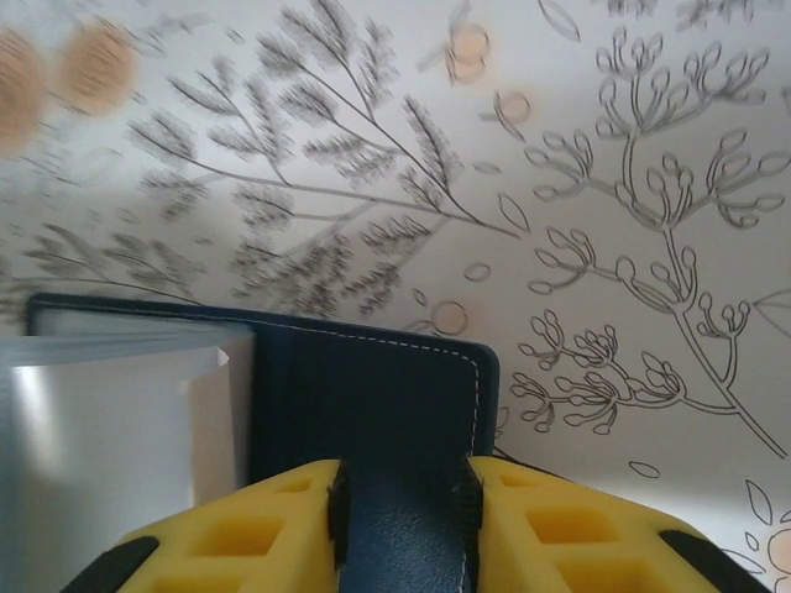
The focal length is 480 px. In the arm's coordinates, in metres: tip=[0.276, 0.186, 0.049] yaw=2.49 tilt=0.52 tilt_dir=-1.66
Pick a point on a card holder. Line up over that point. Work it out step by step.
Card holder: pixel (371, 395)
Where the gripper would land: (439, 435)
Error right in the image ≈ -0.018 m
Error up in the image ≈ 0.009 m
Image right, in the arm's axes = (cos(yaw), sin(yaw)) = (cos(2.49), sin(2.49)) = (-0.795, 0.606)
Image up, in the arm's axes = (-sin(yaw), cos(yaw)) = (-0.606, -0.795)
Move = error right × image right + error up × image up = -0.018 × (-0.795, 0.606) + 0.009 × (-0.606, -0.795) = (0.009, -0.018) m
New position = tip + move = (0.276, 0.186) + (0.009, -0.018) = (0.285, 0.168) m
Distance to move = √(0.009² + (-0.018)²) = 0.02012 m
Already lined up (within 0.02 m)? 0.02012 ≥ 0.02, so no
